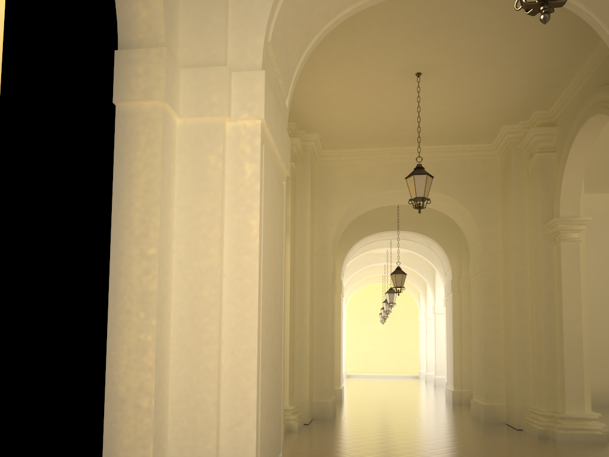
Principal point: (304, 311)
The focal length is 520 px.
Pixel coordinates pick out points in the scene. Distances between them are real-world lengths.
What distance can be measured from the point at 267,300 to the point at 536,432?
7.72 metres

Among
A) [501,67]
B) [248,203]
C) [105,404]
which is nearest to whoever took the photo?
[105,404]

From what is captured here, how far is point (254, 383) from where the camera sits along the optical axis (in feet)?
14.0

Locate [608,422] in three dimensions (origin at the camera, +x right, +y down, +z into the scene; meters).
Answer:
(7.21, 2.64, 12.37)

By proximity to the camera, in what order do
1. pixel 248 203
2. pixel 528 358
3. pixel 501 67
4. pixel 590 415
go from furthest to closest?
pixel 528 358 > pixel 590 415 > pixel 501 67 > pixel 248 203

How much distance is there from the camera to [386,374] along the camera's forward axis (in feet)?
113

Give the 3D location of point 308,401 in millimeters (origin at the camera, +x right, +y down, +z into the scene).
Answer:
(87, 2008, 11664)

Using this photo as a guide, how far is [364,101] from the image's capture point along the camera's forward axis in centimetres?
1037

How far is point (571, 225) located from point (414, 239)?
26.6 feet

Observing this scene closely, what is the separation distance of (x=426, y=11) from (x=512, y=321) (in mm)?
6625

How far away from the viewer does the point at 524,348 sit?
36.7ft

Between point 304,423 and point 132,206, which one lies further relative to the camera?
point 304,423

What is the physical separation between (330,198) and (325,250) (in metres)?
1.31

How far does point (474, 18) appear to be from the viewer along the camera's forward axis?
25.5ft

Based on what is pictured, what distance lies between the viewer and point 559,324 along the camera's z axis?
403 inches

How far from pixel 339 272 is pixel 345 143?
18.4ft

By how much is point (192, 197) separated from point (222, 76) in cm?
104

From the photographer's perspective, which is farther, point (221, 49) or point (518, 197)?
point (518, 197)

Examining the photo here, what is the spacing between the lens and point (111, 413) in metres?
3.96

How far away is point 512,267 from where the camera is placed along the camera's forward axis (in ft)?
37.6

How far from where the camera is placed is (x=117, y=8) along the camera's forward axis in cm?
416

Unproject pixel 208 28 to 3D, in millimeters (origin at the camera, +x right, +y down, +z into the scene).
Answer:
(-818, -2411, 4434)
